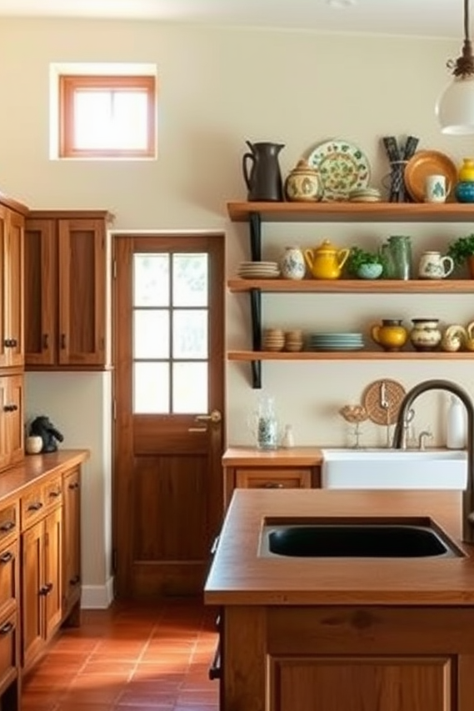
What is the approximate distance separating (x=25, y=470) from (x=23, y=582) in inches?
25.4

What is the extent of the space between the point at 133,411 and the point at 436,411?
1660 mm

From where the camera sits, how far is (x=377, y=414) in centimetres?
553

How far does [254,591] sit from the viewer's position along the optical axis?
209 centimetres

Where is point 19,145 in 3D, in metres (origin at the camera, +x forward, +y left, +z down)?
(5.65, 1.15, -1.11)

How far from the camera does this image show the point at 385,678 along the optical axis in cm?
214

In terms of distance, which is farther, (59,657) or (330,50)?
(330,50)

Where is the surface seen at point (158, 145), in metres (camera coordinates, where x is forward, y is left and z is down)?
(5.65, 0.42, -1.12)

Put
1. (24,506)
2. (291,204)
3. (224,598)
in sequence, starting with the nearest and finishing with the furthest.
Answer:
(224,598) → (24,506) → (291,204)

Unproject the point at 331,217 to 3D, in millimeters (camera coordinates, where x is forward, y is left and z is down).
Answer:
(5451, -496, -717)

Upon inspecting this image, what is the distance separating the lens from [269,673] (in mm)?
2146

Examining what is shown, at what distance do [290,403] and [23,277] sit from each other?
1.55m

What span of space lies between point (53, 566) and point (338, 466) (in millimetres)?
1398

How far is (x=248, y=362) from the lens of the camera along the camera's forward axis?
18.3ft

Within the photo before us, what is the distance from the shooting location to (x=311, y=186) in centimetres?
530

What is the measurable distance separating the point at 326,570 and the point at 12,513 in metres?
1.96

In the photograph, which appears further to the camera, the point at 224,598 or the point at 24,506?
the point at 24,506

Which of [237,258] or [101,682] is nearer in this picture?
[101,682]

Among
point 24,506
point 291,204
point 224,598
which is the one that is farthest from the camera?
point 291,204

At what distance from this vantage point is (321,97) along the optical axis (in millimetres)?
5594

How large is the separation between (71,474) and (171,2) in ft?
7.88

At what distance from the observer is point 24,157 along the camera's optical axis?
565 centimetres

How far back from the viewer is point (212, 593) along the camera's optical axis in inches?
82.3
